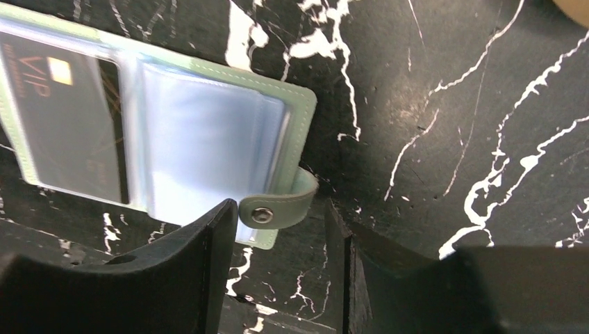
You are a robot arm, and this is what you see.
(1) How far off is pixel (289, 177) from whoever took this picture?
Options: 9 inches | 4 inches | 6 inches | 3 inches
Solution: 6 inches
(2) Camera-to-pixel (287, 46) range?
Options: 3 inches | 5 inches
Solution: 5 inches
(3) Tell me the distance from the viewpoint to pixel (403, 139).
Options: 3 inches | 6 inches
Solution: 6 inches
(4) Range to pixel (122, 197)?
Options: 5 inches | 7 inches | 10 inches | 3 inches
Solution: 7 inches
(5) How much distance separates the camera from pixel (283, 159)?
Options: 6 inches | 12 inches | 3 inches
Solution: 6 inches
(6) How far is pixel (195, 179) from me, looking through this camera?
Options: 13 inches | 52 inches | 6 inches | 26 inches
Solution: 6 inches
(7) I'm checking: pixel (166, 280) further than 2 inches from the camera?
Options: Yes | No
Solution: Yes
